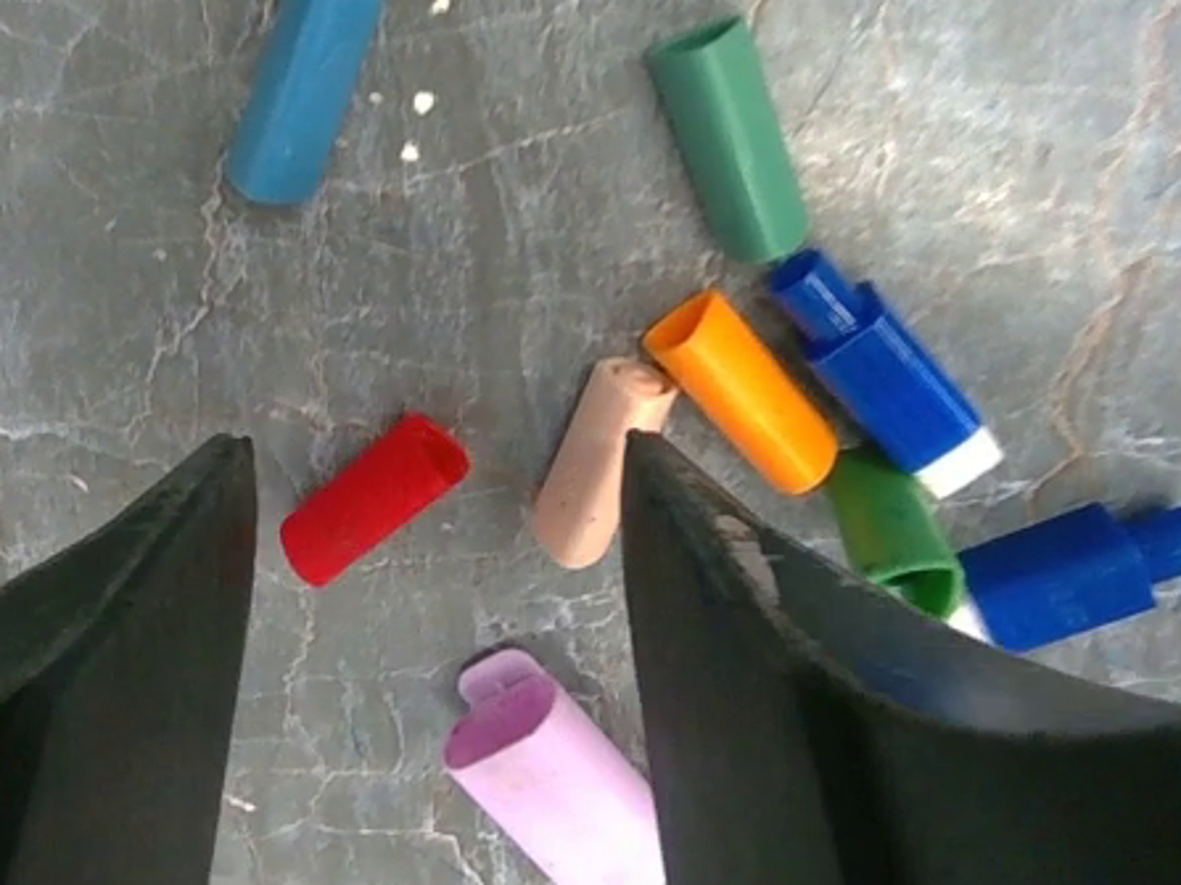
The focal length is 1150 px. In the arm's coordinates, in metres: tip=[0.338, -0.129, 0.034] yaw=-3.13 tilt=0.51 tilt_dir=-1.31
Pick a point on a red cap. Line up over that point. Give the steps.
Red cap: at (397, 476)
Where the gripper would land: (459, 380)
Gap right in the image ≈ -0.007 m
Gap up in the image ≈ -0.012 m
Image right, in the arm's axes = (cos(yaw), sin(yaw)) = (cos(-3.13), sin(-3.13)) = (-1.000, -0.012)
Image up, in the arm's axes = (-sin(yaw), cos(yaw)) = (0.012, -1.000)
Move = gap right × image right + gap up × image up = -0.007 × (-1.000, -0.012) + (-0.012) × (0.012, -1.000) = (0.007, 0.012) m
Goal = tip + move = (0.338, -0.129) + (0.007, 0.012) = (0.345, -0.117) m
Distance to move = √(0.007² + 0.012²) = 0.014 m
Lined up already (within 0.02 m)? 0.014 < 0.02, so yes
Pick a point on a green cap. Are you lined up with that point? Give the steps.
Green cap: at (709, 75)
Where the gripper would land: (459, 380)
Gap right in the image ≈ 0.033 m
Gap up in the image ≈ 0.048 m
Image right, in the arm's axes = (cos(yaw), sin(yaw)) = (cos(-3.13), sin(-3.13)) = (-1.000, -0.012)
Image up, in the arm's axes = (-sin(yaw), cos(yaw)) = (0.012, -1.000)
Move = gap right × image right + gap up × image up = 0.033 × (-1.000, -0.012) + 0.048 × (0.012, -1.000) = (-0.032, -0.048) m
Goal = tip + move = (0.338, -0.129) + (-0.032, -0.048) = (0.306, -0.177) m
Distance to move = √((-0.032)² + (-0.048)²) = 0.058 m
Lined up (within 0.02 m)? 0.058 ≥ 0.02, so no
